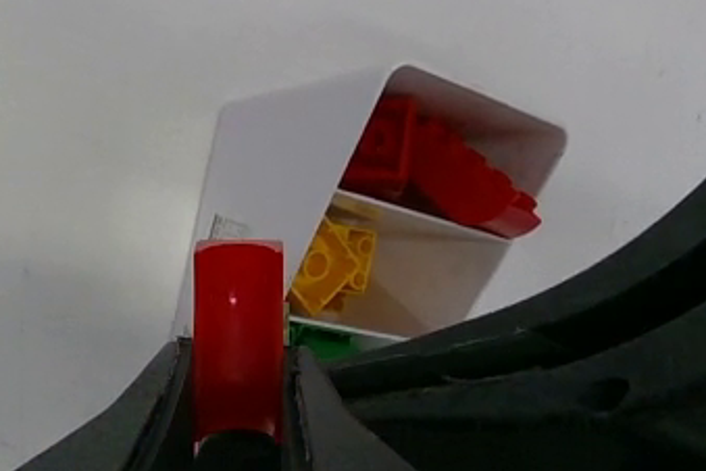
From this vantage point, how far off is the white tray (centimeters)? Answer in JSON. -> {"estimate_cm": 33.4}
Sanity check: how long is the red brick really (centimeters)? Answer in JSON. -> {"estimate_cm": 3.4}
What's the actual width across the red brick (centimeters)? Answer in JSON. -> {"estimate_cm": 1.6}
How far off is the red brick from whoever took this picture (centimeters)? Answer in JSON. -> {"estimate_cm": 14.2}
